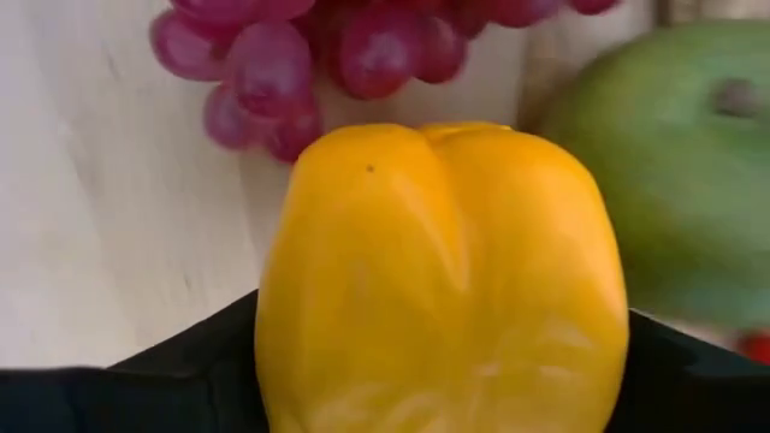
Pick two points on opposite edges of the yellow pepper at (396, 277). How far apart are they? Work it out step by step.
Actual span ≈ 5.9 cm
Edges: (262, 277), (622, 277)
Apparent span = 622 − 262 = 360 px
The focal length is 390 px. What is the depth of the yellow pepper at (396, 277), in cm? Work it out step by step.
Depth = focal length × actual span ÷ apparent span = 390 × 5.9 ÷ 360 = 6.4 cm
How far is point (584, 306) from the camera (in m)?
0.060
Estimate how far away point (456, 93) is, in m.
0.122
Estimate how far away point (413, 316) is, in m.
0.059
